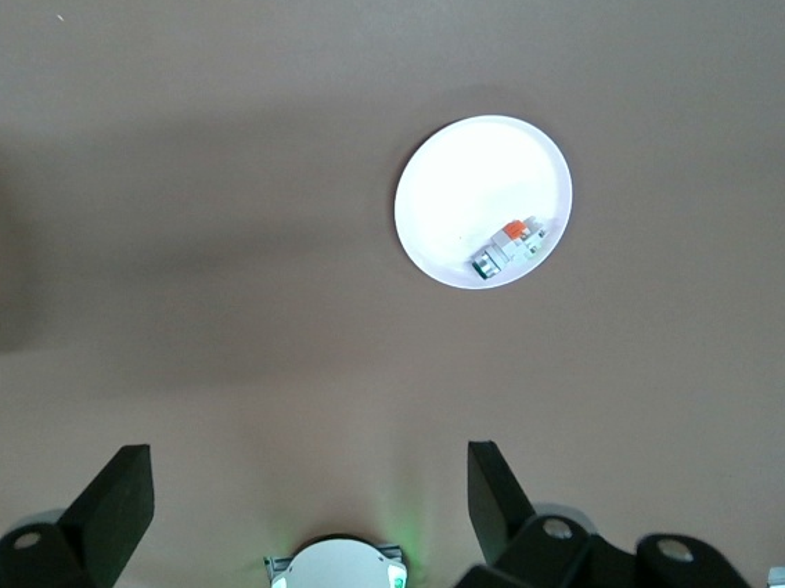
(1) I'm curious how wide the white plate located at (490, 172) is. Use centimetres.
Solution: About 18.5 cm, judging by the image.
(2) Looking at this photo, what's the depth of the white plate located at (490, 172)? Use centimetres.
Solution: Around 55.5 cm.
